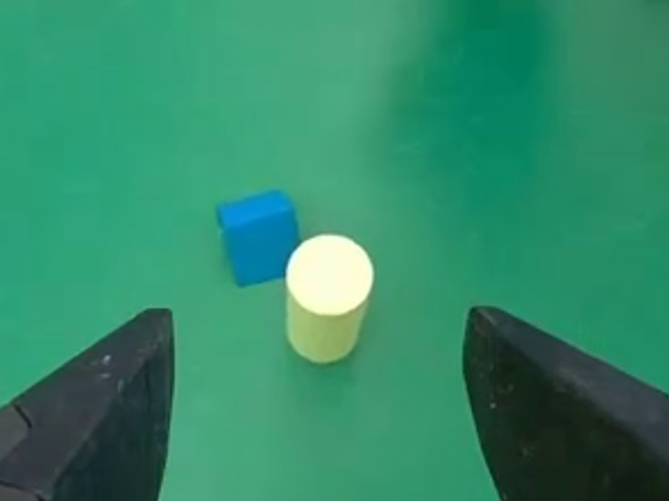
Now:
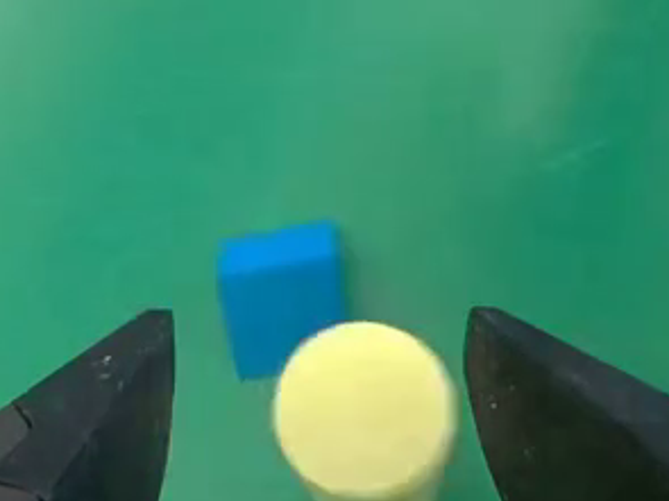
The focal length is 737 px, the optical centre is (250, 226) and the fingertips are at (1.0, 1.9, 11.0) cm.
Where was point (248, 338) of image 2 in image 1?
[244, 261]
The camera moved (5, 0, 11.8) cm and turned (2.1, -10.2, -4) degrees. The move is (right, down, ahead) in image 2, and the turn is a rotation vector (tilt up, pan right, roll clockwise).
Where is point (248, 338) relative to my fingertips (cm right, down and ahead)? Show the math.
Same point in image 1: (244, 261)
Lens distortion: small
With the camera's turn undone = (244, 261) rotated by (-2.1, 10.2, 4) degrees = (373, 293)
Shift in x = 373 - 248 = 125 px
Pixels from centre = 373 - 250 = 123 px
Depth = (focal length · move right - pixels from centre · move ahead) / shift = (737 · 5 - 123 · 11.8) / 125 = (3685 - 1451.4) / 125 = 2233.6 / 125 = 17.9 cm
Right of the camera = (x - centre x) · depth / focal length = (248 - 250) · 17.9 / 737 = 0.0 cm
Down from the camera = (y - centre y) · depth / focal length = (338 - 226) · 17.9 / 737 = 2.7 cm
From the fingertips = (right, down, depth) - fingertips = (0.0, 2.7, 17.9) - (1.0, 1.9, 11.0) = (-1.0, 0.8, 6.9) cm
Would closing now pinch that exact spot? no
